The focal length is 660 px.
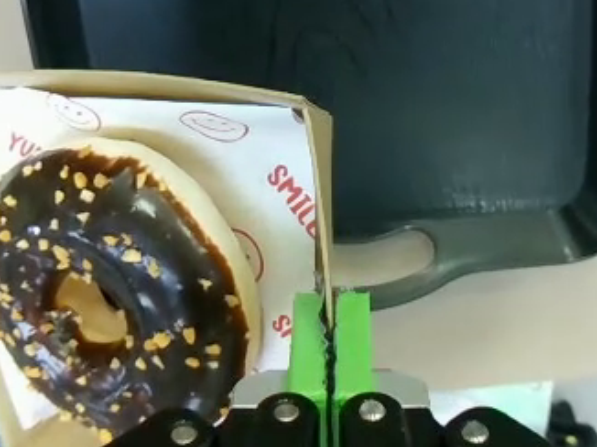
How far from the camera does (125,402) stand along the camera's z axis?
6.60 inches

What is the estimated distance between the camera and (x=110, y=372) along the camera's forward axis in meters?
0.165

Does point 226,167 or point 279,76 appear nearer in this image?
point 226,167

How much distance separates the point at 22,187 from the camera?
0.155 m

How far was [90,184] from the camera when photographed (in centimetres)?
14.9

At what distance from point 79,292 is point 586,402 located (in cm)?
170.2

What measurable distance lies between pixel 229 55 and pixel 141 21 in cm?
4.7

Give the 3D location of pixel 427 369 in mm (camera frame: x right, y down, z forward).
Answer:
(80, 92, 406)

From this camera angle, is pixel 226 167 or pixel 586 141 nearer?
pixel 226 167

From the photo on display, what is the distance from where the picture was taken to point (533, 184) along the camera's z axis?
333 mm

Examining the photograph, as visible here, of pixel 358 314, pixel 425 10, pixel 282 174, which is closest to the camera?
pixel 358 314

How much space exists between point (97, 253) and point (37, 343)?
39 millimetres

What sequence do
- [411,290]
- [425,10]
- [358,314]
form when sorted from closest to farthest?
1. [358,314]
2. [425,10]
3. [411,290]

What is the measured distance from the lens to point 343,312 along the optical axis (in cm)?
13.5

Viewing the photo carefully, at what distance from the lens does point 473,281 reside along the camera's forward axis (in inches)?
14.57

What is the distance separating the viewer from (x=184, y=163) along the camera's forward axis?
157 mm

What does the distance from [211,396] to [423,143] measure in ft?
0.668

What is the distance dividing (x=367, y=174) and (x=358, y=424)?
0.244 meters

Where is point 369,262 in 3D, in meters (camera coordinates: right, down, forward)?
(0.038, 0.021, 0.355)

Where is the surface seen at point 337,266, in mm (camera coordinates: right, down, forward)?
(21, 23, 358)

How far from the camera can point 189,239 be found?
0.147 metres

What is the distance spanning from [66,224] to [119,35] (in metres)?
0.187

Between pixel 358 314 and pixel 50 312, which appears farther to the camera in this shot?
pixel 50 312
